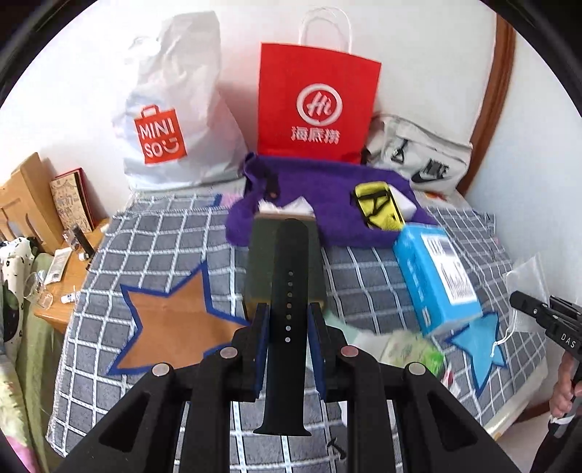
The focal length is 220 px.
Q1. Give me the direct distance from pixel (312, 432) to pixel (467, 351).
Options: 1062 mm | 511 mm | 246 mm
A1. 246 mm

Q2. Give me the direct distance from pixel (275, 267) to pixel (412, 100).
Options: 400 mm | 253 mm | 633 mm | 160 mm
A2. 633 mm

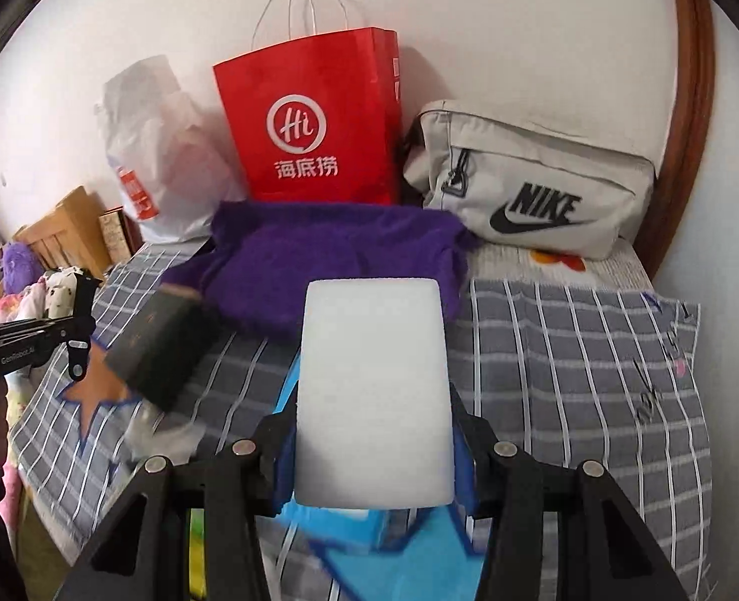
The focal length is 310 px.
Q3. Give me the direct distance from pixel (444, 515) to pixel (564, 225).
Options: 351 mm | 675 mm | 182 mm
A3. 351 mm

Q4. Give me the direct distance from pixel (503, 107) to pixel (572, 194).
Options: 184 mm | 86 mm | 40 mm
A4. 184 mm

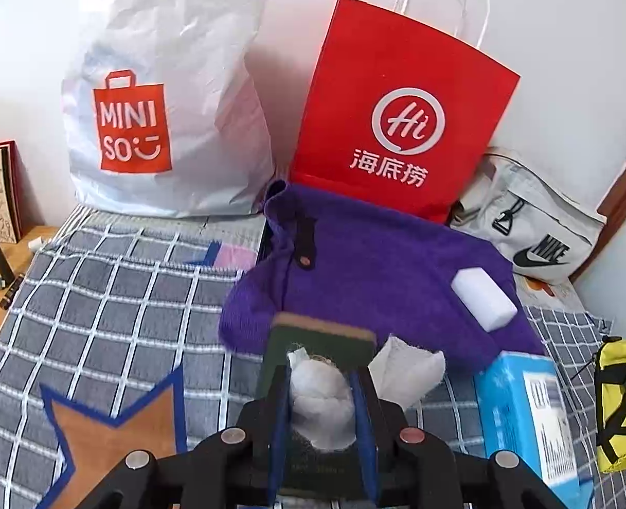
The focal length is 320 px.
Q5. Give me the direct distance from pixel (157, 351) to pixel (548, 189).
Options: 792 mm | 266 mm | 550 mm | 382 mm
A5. 550 mm

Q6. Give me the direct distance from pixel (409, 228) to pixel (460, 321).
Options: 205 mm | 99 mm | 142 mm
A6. 142 mm

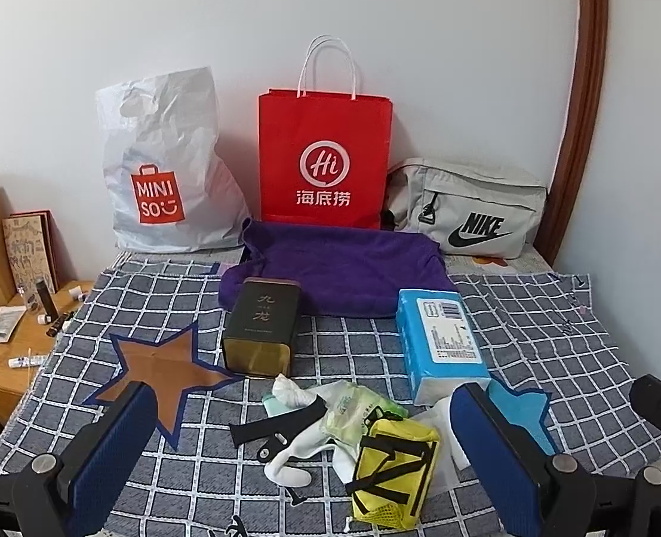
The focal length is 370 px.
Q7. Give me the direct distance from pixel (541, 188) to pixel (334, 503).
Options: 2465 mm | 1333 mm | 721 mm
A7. 721 mm

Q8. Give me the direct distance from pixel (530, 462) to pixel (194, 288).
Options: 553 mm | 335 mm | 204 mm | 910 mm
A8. 553 mm

